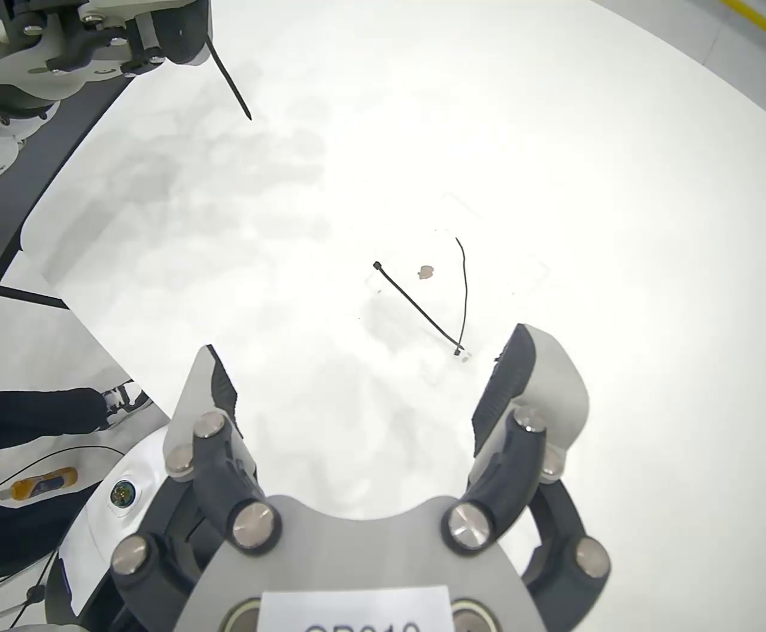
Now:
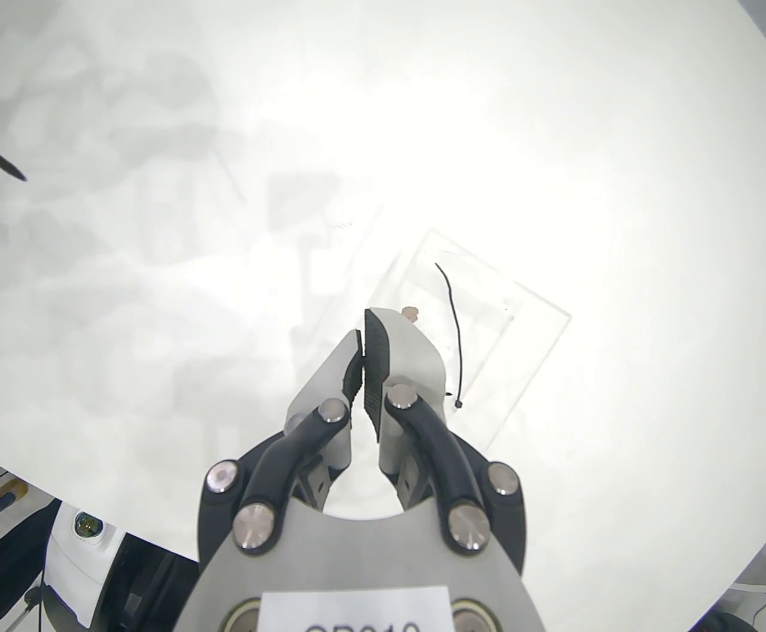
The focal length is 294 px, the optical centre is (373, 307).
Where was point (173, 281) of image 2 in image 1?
[272, 234]
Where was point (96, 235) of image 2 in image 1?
[235, 203]
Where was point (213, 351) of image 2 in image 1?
[284, 282]
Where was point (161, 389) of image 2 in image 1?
[243, 303]
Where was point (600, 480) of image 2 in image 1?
[625, 472]
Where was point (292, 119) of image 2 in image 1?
[363, 147]
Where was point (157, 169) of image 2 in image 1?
[280, 171]
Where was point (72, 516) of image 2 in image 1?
[112, 483]
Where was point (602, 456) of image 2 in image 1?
[624, 442]
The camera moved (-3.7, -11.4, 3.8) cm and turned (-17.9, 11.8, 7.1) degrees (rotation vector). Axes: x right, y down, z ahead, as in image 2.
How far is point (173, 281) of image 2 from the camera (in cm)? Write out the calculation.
Match in image 1: (272, 234)
Lens distortion: small
Without the rotation = (272, 234) rotated by (17.9, -11.8, -7.1) degrees = (159, 131)
Disparity in y = 131 - 281 = -150 px
Pixels from centre = 131 - 307 = -176 px
Depth = (focal length * move down - pixels from centre * move ahead) / disparity = (294 * (-11.4) - (-176) * 3.8) / (-150) = (-3351.6 - (-668.8)) / (-150) = -2682.8 / (-150) = 17.9 cm
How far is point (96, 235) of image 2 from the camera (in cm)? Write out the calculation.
Match in image 1: (235, 203)
Lens distortion: too large to triangulate
Estimated depth ~ 16.8 cm
